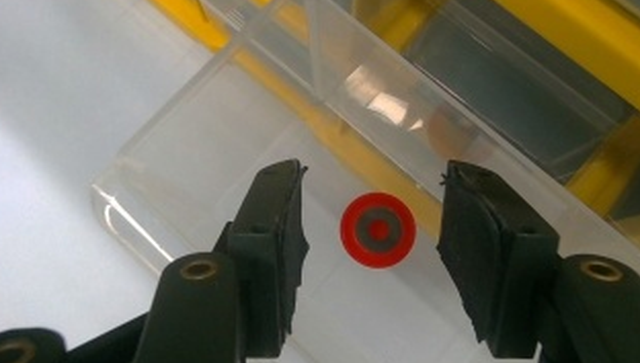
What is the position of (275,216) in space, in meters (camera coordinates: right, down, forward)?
(-0.008, 0.006, 0.082)

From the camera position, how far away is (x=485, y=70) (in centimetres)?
22.1

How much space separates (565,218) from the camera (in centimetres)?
10.1

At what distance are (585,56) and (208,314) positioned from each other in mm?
97

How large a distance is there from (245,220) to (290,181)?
19 mm

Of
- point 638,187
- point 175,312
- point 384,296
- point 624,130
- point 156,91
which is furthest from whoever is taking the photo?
point 156,91

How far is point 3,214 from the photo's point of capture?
0.990 ft

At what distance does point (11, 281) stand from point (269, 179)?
0.277 meters

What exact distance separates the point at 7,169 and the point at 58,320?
0.360ft

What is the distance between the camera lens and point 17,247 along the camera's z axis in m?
0.297

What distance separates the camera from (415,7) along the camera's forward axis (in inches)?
8.16

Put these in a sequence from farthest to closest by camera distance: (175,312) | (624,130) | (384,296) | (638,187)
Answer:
(384,296), (624,130), (638,187), (175,312)

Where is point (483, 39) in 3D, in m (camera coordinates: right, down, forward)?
(0.082, -0.071, 0.220)

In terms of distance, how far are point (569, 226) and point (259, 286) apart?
75mm

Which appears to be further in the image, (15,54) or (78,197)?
(15,54)

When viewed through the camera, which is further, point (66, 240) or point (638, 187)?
point (66, 240)

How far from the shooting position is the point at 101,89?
32.3 cm

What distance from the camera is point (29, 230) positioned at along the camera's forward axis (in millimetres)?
299

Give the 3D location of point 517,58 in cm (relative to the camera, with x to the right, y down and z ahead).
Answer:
(9.8, -6.1, 21.7)

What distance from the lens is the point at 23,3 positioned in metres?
0.338

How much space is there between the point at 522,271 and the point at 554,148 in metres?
0.162

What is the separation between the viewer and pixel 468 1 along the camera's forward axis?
0.707ft
